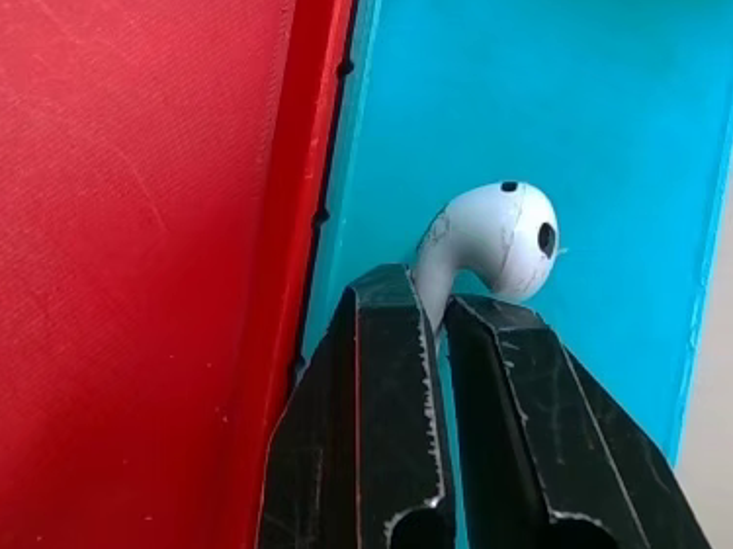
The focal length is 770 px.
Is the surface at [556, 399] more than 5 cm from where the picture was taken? yes
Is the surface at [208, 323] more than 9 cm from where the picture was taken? yes
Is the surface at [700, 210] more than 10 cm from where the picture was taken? yes
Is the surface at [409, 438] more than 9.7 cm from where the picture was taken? no
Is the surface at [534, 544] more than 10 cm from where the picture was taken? no
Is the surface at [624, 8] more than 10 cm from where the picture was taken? yes
